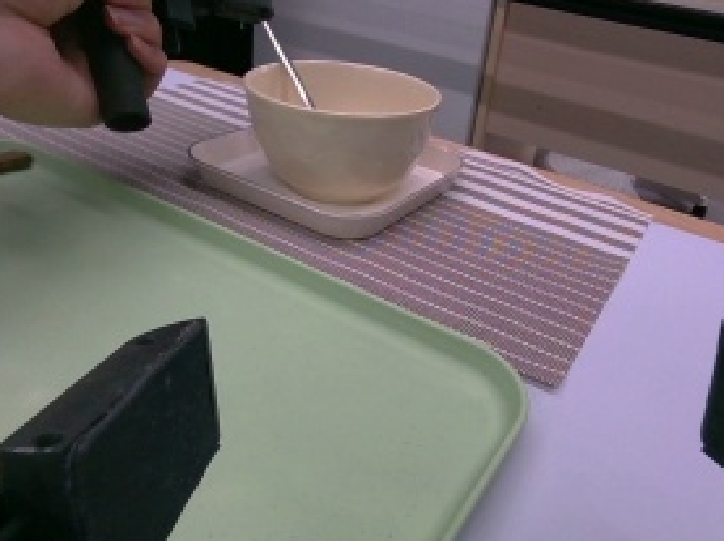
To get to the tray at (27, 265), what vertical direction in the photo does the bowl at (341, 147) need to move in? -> Down
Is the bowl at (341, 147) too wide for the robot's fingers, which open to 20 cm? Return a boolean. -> False
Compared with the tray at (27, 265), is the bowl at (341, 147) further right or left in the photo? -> Right
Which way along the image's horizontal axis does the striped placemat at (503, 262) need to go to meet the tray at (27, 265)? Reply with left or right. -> Left
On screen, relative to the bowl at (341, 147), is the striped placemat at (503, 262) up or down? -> Down
